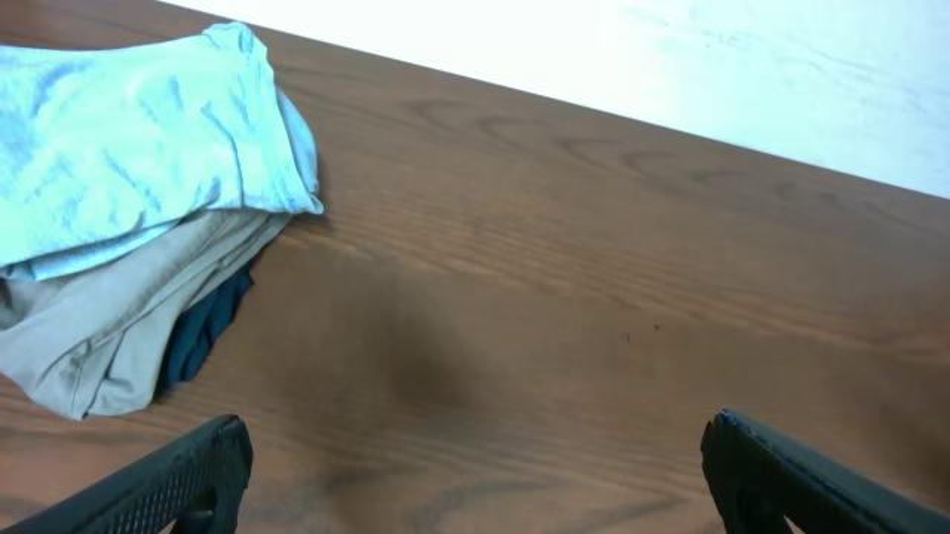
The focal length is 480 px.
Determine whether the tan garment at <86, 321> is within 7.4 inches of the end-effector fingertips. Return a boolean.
false
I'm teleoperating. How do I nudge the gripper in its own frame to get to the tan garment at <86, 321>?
24.8 centimetres left / 9.1 centimetres down / 18.5 centimetres forward
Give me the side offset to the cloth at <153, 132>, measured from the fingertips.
21.9 centimetres left
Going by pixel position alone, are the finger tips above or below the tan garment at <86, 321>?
below
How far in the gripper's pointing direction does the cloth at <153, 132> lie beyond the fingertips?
25.7 centimetres
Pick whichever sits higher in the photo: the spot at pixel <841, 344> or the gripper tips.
the spot at pixel <841, 344>
